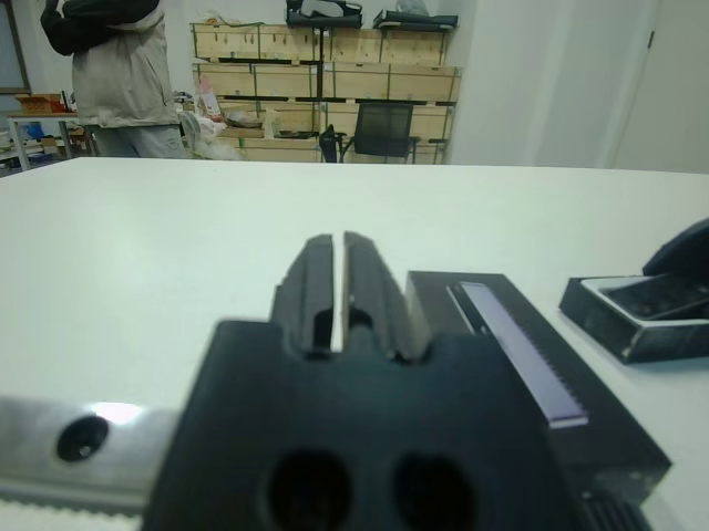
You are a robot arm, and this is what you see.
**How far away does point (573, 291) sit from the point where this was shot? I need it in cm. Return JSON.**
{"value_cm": 15.3}

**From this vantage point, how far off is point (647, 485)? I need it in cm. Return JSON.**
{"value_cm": 7.7}

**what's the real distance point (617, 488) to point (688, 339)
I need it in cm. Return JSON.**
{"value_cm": 9.3}

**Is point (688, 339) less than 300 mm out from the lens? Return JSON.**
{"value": true}

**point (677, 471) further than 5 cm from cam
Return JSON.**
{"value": true}

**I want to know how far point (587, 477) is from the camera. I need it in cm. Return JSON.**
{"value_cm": 7.7}

